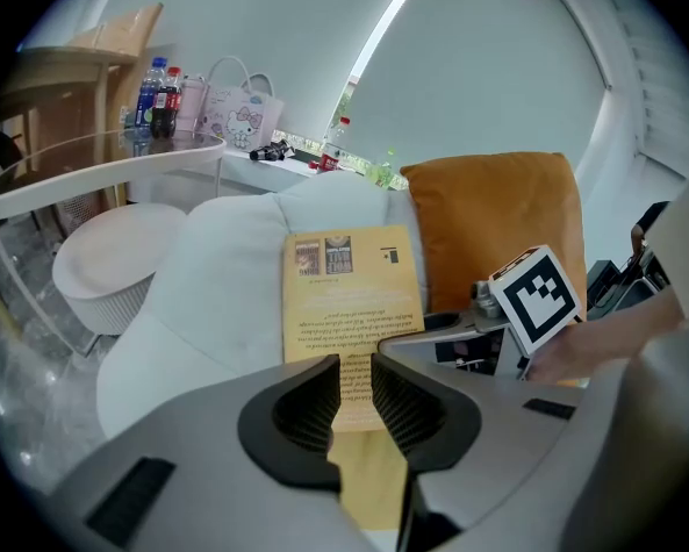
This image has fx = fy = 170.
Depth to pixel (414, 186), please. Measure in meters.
Around 0.316 meters.

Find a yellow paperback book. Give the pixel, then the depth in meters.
(352, 292), 0.195 meters

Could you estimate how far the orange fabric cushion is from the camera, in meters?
Roughly 0.212 meters.

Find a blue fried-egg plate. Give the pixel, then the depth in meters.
I don't see a blue fried-egg plate.

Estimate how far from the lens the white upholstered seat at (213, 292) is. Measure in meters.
The white upholstered seat at (213, 292) sits about 0.157 meters away.

